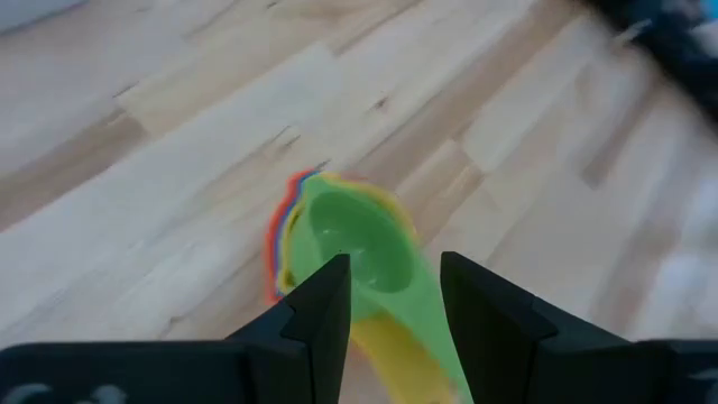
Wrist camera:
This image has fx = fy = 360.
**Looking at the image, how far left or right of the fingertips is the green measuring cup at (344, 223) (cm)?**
Left 2.0 centimetres.

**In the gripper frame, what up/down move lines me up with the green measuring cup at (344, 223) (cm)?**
Down 2.3 centimetres.

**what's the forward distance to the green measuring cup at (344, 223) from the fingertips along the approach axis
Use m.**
Approximately 0.090 metres.

